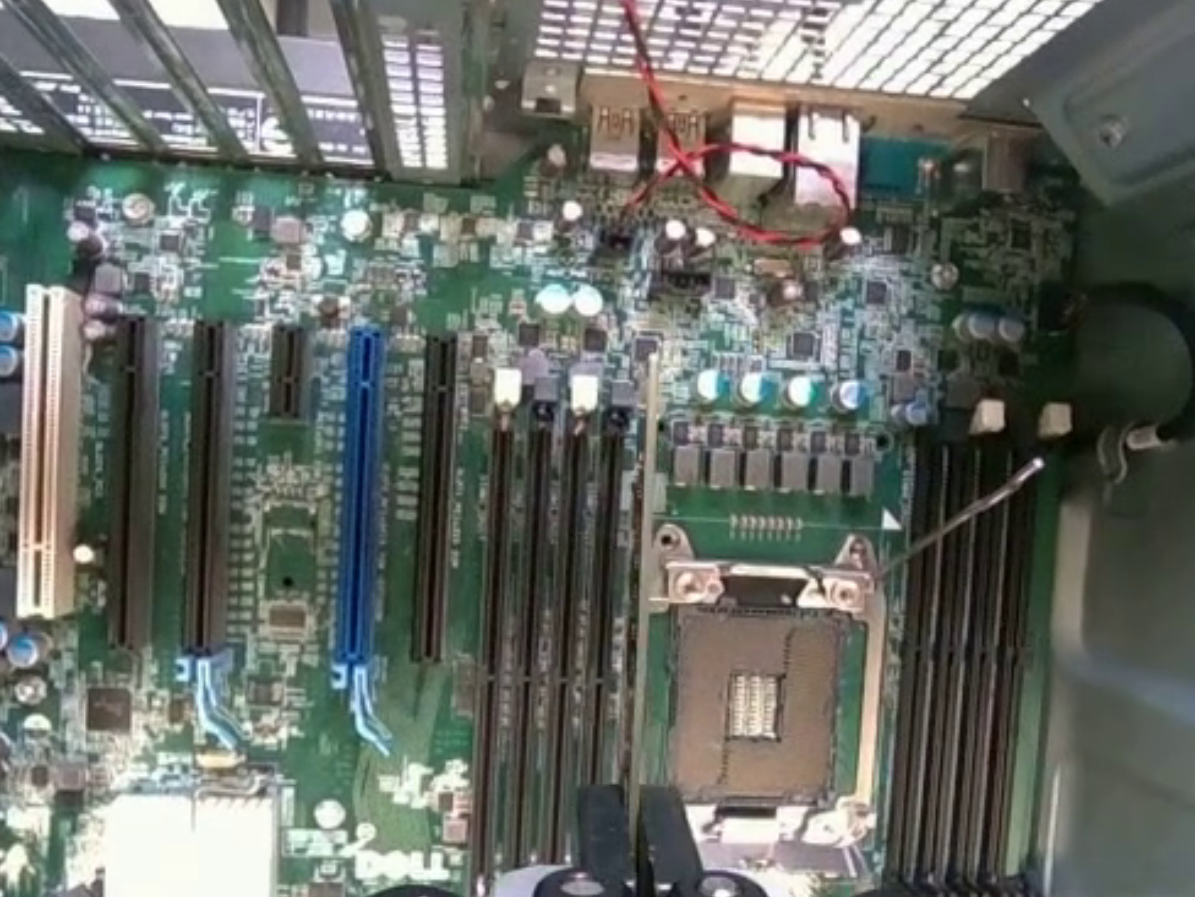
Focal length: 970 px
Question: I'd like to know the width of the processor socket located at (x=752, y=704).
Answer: 1.9 inches

